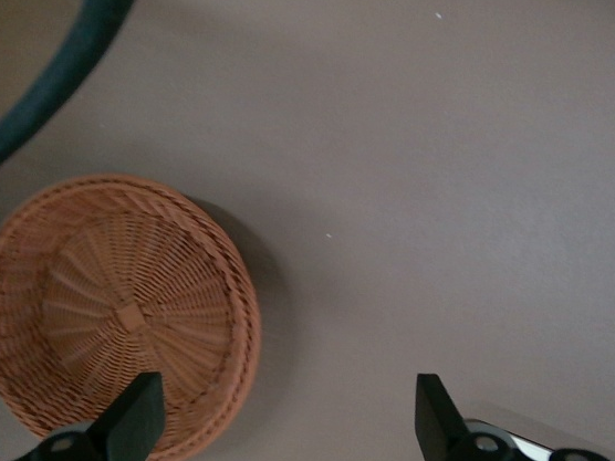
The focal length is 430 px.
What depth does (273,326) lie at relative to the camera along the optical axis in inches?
17.71

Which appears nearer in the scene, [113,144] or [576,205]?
[576,205]

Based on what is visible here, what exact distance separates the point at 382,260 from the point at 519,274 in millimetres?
134

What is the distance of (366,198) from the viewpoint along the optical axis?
0.428 m

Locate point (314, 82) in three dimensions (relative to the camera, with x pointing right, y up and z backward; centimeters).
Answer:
(0.7, 14.7, -42.8)

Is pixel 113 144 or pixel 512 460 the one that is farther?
pixel 113 144

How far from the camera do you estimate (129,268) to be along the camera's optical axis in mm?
452

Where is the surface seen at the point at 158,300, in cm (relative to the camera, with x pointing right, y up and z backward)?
(-15.4, -7.3, -45.0)

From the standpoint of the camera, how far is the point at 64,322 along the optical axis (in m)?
0.470

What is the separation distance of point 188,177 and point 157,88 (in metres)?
0.097

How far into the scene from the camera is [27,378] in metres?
0.455

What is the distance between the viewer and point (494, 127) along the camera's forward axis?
0.405 metres

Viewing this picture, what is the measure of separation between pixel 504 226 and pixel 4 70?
0.547 metres

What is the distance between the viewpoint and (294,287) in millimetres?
444

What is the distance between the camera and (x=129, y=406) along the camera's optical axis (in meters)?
0.123

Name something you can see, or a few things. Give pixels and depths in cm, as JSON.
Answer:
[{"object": "worktop", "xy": [444, 191], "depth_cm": 41.6}, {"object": "basket", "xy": [113, 314], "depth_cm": 45.9}]

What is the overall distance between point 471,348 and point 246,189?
0.919ft
